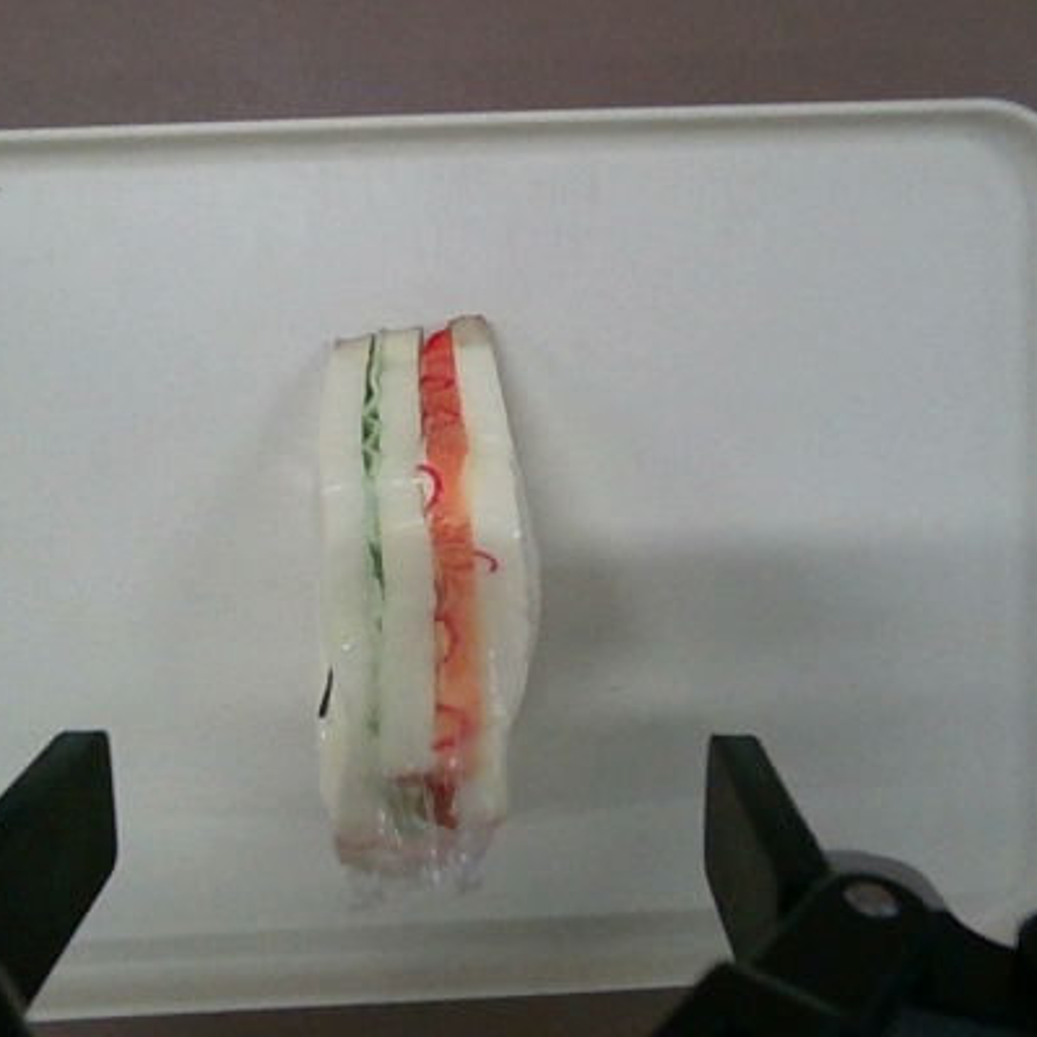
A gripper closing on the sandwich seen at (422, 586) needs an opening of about 51mm.
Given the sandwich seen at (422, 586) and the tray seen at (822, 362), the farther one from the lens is the tray.
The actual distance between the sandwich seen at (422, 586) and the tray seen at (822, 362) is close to 149mm.
